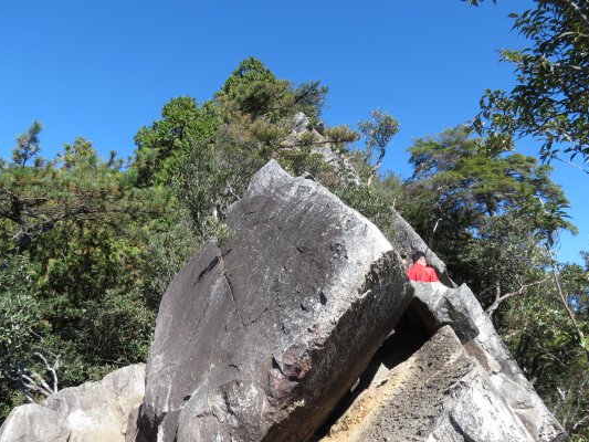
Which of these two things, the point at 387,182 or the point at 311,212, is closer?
the point at 311,212

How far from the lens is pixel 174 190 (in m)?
15.3

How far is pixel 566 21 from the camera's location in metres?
4.62

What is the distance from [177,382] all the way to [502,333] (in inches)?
654

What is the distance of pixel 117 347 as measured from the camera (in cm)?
1378

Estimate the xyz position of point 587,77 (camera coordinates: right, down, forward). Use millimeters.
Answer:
(2716, -1327, 4792)

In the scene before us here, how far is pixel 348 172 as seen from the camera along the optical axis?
806 inches

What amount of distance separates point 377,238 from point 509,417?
7.53 feet

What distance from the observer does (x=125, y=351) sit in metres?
13.8

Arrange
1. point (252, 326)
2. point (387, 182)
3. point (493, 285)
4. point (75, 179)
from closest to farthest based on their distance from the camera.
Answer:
1. point (252, 326)
2. point (75, 179)
3. point (493, 285)
4. point (387, 182)

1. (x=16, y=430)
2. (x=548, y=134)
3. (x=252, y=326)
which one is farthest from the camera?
(x=16, y=430)

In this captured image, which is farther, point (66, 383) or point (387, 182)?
point (387, 182)

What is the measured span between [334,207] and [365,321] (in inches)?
57.0

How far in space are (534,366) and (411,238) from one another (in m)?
6.35

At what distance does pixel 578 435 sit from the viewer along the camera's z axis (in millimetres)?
5724

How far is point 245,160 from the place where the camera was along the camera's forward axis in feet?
59.0

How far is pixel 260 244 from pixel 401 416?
114 inches

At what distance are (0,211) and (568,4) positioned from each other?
519 inches

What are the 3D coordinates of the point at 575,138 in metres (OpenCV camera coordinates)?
(2.82, -0.83, 5.20)

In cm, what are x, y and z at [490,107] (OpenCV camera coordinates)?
(216, -125, 571)

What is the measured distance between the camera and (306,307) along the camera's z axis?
5.85 metres

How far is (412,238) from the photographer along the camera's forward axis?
18961 mm

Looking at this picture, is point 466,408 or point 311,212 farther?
point 311,212
